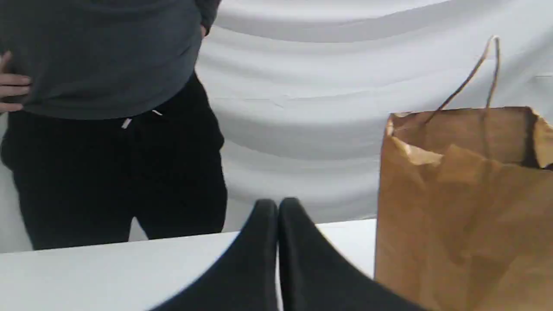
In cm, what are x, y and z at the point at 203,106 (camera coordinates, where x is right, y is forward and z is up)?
(-14.3, 81.4, 5.6)

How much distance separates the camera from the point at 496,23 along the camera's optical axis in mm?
1335

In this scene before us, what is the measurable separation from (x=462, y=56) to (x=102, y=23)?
1202 millimetres

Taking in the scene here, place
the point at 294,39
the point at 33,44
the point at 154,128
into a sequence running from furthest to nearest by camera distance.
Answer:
the point at 294,39, the point at 154,128, the point at 33,44

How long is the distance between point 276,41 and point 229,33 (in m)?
0.152

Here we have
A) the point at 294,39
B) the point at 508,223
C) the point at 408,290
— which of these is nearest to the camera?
the point at 508,223

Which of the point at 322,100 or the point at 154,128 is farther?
the point at 322,100

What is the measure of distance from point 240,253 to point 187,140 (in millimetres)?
712

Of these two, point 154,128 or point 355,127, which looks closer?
point 154,128

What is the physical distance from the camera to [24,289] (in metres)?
0.571

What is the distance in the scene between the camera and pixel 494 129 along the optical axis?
1.449 feet

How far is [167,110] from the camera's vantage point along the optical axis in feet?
2.443

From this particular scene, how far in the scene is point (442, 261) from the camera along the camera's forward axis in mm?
313

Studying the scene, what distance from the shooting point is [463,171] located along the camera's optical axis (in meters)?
0.298

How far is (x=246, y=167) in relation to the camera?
134.9 centimetres

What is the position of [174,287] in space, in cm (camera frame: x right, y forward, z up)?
(-14.3, 57.4, -22.6)

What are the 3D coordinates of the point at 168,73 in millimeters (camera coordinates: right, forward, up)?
(-180, 680, 104)

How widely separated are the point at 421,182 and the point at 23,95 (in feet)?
2.085

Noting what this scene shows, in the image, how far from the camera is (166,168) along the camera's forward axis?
767 millimetres

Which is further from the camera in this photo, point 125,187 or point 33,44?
point 125,187

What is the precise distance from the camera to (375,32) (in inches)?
50.16

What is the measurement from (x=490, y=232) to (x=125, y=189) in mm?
649

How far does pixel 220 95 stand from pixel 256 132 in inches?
6.83
